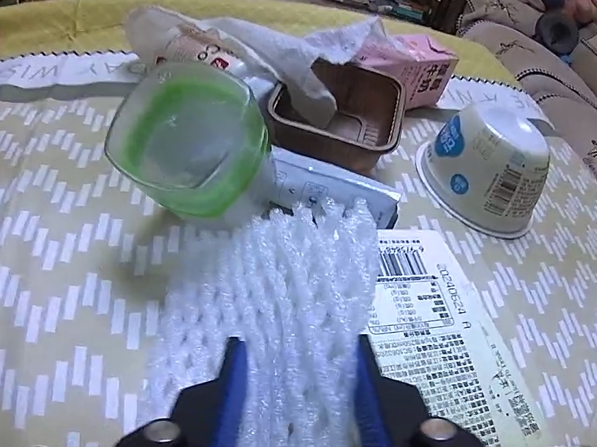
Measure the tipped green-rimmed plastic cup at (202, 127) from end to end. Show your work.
True size: about 5.5 cm
Edge pixels: (148, 196), (240, 80)
Size in pixels = sqrt((240 - 148)^2 + (196 - 80)^2) = 148 px
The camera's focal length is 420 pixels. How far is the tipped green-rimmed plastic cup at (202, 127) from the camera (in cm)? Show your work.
Depth = focal length * true size / size in pixels = 420 * 5.5 / 148 = 15.6 cm
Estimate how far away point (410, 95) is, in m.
0.30
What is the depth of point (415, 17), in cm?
223.6
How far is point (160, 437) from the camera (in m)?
0.07
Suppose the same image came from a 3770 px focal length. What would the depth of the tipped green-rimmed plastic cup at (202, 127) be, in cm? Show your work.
Depth = focal length * true size / size in pixels = 3770 * 5.5 / 148 = 140.1 cm
